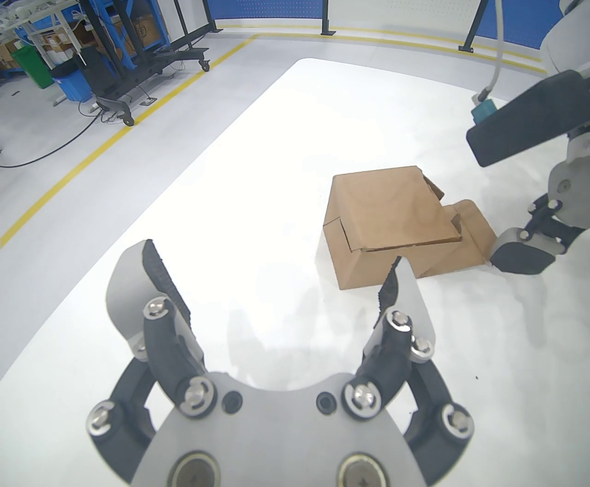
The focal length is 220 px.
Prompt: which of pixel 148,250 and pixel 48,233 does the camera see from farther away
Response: Pixel 48,233.

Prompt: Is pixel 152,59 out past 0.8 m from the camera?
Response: Yep.

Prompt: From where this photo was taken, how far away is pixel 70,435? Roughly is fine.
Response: 0.16 m.

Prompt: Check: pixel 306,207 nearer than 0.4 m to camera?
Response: Yep.

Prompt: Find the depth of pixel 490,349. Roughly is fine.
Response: 0.19 m.

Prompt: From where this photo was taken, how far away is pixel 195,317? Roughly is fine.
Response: 0.22 m.

